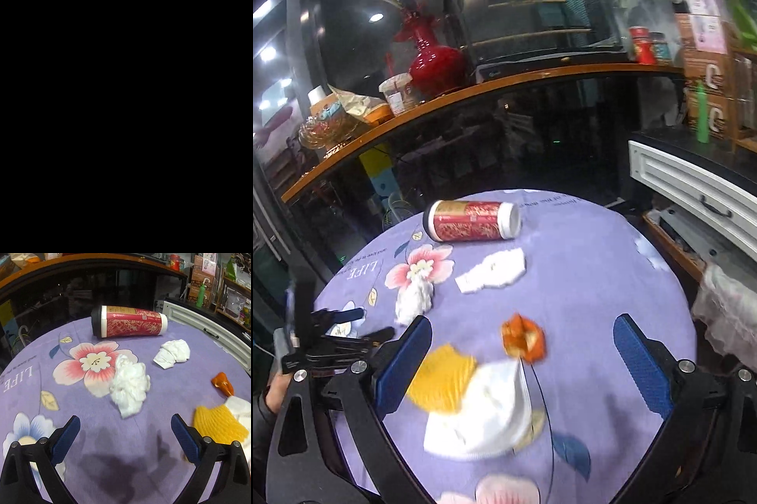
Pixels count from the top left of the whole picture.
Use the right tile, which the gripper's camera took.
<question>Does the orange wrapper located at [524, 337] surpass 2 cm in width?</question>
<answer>Yes.</answer>
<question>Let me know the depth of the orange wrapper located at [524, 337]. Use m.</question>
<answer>Around 0.250 m.</answer>
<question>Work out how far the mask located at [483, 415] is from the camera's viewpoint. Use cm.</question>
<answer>Around 16.8 cm.</answer>
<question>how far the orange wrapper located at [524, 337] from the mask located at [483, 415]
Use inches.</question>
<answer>Around 4.0 in.</answer>
